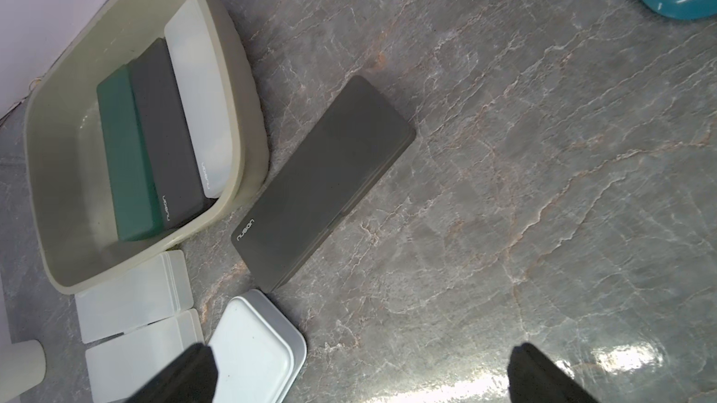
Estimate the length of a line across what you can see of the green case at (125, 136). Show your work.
True span: about 19.2 cm
Opposite edges: (115, 71), (141, 239)
Span in pixels = sqrt((141 - 115)^2 + (239 - 71)^2) = 170 px
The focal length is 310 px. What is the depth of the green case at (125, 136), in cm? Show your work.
Distance = focal length * true span / span in pixels = 310 * 19.2 / 170 = 35.0 cm
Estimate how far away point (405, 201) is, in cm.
26.3
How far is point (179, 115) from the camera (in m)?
0.33
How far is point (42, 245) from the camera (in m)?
0.38
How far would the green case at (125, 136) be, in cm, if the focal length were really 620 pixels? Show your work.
Distance = focal length * true span / span in pixels = 620 * 19.2 / 170 = 70.0 cm
